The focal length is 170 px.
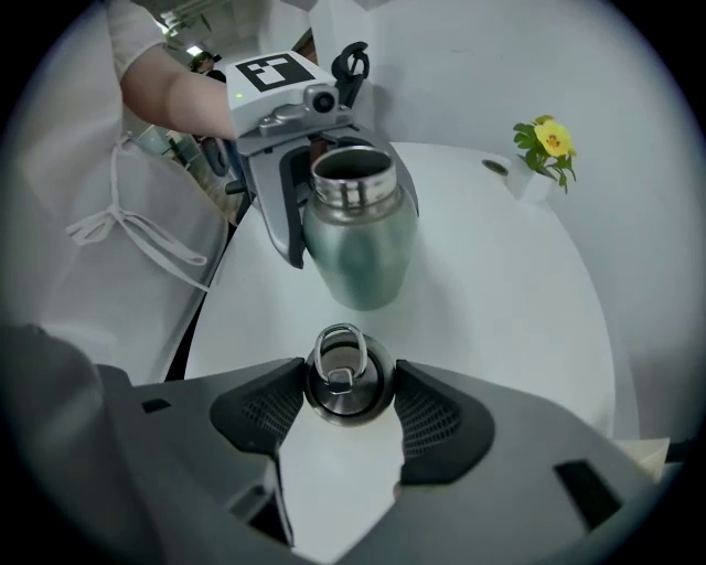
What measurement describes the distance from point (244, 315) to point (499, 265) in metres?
0.305

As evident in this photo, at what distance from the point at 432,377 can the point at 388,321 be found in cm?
8.8

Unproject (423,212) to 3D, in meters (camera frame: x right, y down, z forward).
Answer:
(0.095, -0.095, 0.211)

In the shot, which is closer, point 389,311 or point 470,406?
point 470,406

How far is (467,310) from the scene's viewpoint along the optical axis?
0.145 m

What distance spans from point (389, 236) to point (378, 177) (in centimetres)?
2.9

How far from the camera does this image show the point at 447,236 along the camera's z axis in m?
0.188

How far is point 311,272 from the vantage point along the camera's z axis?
0.602ft

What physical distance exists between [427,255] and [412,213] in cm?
10.7

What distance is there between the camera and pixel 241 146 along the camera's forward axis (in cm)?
9.3

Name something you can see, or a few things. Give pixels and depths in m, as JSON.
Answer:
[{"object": "bottle", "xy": [359, 236], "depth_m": 0.078}, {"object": "steel lid", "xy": [337, 373], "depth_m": 0.077}]

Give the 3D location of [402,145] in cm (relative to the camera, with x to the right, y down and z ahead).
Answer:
(11.5, -32.5, 32.4)

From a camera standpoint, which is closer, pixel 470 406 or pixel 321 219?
pixel 470 406

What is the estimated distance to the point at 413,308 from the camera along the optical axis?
6.03 inches

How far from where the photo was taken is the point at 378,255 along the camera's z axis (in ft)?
0.283

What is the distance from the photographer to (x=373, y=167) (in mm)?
83

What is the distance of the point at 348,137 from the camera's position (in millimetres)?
115

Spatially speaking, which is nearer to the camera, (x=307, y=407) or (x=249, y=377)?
(x=249, y=377)
